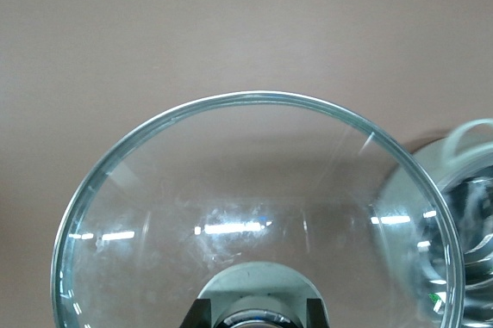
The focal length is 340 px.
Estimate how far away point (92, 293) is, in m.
0.219
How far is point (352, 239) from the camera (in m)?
0.399
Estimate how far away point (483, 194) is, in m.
0.436
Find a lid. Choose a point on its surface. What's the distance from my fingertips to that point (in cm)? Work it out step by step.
Where the fingertips would meet: at (257, 316), depth ≈ 16.4 cm
Lid: at (230, 180), depth ≈ 42.3 cm
Forward = object depth − fingertip depth = 42.3 − 16.4 = 25.9 cm
Right of the fingertips ≈ -5.0 cm
Down from the fingertips ≈ -7.5 cm
Distance = √(forward² + right² + down²) = √(25.9² + (-5.0)² + (-7.5)²) = 27.4 cm
